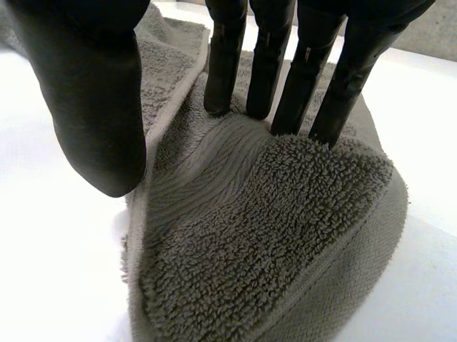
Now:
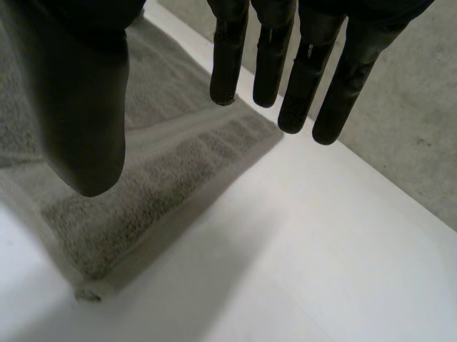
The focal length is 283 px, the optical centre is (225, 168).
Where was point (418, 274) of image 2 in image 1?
out of view
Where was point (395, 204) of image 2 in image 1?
out of view
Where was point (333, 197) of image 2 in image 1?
out of view
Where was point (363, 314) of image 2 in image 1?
out of view
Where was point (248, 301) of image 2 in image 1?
out of view
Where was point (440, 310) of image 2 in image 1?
out of view
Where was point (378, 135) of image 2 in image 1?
out of view
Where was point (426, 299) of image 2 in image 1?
out of view
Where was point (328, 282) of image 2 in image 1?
out of view
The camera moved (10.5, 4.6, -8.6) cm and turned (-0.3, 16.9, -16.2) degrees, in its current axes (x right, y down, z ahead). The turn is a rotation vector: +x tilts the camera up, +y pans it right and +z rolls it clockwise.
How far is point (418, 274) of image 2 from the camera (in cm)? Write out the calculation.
In image 1: out of view, so can't triangulate
Estimated depth: about 35.7 cm
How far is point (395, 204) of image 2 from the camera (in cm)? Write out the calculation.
In image 1: out of view, so can't triangulate
Estimated depth: about 52.6 cm
